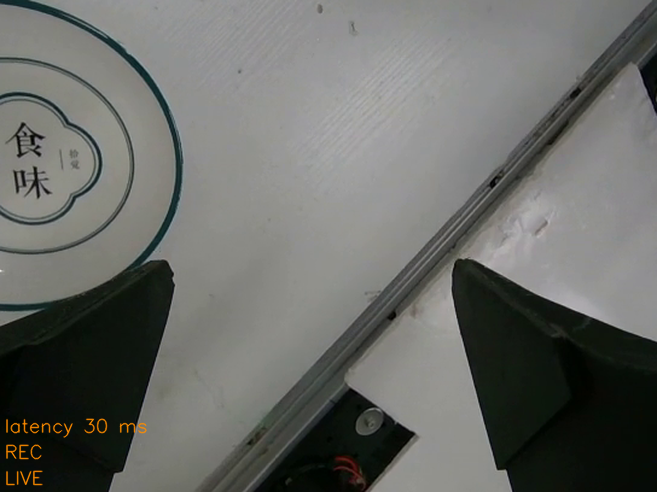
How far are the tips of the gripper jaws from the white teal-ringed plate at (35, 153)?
21.8 cm
